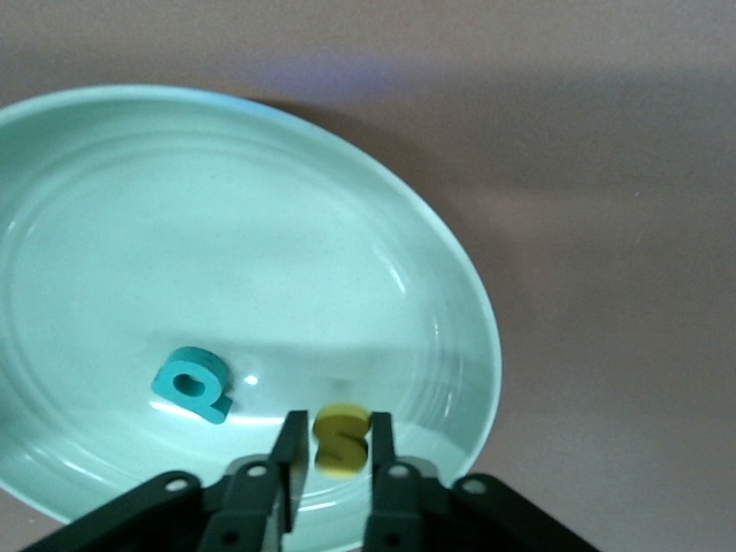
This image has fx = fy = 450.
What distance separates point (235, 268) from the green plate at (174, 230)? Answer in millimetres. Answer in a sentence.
A straight line from point (235, 268) to the green plate at (174, 230) would be 23 millimetres long.
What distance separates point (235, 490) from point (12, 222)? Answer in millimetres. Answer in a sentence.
A straight line from point (235, 490) to point (12, 222) would be 108 millimetres long.
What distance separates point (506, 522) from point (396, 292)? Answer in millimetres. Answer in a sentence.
A straight line from point (506, 522) to point (396, 292) would be 76 millimetres long.
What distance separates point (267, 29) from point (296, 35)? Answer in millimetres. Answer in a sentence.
A straight line from point (267, 29) to point (296, 35) would be 8 millimetres long.
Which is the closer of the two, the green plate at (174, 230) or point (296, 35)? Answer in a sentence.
In this photo, of the green plate at (174, 230) and point (296, 35), the one closer to the camera is point (296, 35).
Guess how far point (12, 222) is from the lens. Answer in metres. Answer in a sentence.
The estimated depth of point (12, 222) from the camera is 0.137 metres.
